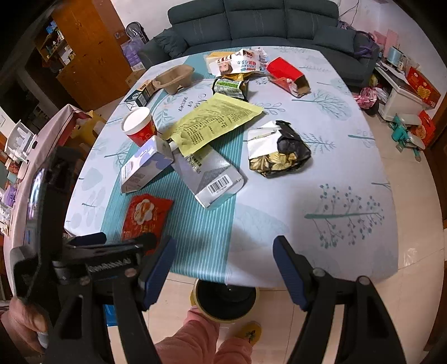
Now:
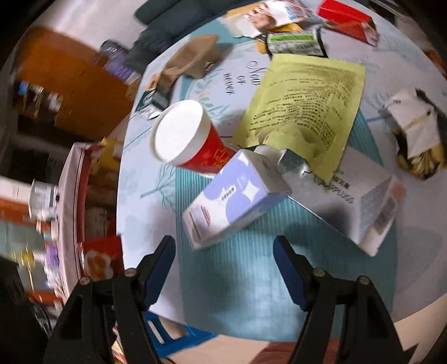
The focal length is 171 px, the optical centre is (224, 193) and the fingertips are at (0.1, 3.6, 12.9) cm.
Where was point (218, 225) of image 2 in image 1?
[134, 167]
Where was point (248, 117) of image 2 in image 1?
[176, 126]
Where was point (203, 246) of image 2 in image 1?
[126, 185]
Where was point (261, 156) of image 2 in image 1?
[167, 143]
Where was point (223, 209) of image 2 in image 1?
[139, 159]
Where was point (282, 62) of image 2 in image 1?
[216, 98]
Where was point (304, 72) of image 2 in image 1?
[216, 107]
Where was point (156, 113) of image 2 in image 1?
[135, 107]
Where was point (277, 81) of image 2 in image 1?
[201, 109]
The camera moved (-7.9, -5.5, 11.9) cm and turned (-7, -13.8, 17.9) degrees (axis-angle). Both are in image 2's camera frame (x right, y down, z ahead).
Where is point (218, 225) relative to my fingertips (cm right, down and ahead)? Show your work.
Same point in image 1: (134, 167)
Lens distortion: noticeable, but triangulation still works here
Without the rotation = (134, 167) rotated by (7, 13.8, -17.9) degrees = (174, 170)
Shift in y = 170 − 225 = -55 px
Pixels from centre = 170 − 193 = -23 px
Depth = (focal length × move down − pixels from centre × move ahead) ÷ shift = (171 × (-5.5) − (-23) × 11.9) ÷ (-55) = (-940.5 − (-273.7)) ÷ (-55) = -666.8 ÷ (-55) = 12.1 cm
Right of the camera = (x − centre x) × depth ÷ focal length = (218 − 224) × 12.1 ÷ 171 = -0.4 cm
Down from the camera = (y − centre y) × depth ÷ focal length = (225 − 193) × 12.1 ÷ 171 = 2.3 cm
Offset = (right, down, depth) − fingertips = (-0.4, 2.3, 12.1) − (0.1, 3.6, 12.9) = (-0.5, -1.3, -0.8) cm
Is that point where the fingertips would close? maybe
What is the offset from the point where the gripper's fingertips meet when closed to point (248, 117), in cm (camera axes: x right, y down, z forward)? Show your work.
Same point in image 1: (176, 126)
Lens distortion: too large to triangulate
Estimated depth ≈ 15.5 cm
Right of the camera ≈ 2.4 cm
Down from the camera ≈ -7.4 cm
Offset = (right, down, depth) − fingertips = (2.4, -7.4, 15.5) − (0.1, 3.6, 12.9) = (2.3, -11.0, 2.6) cm
Is that point where the fingertips would close? no
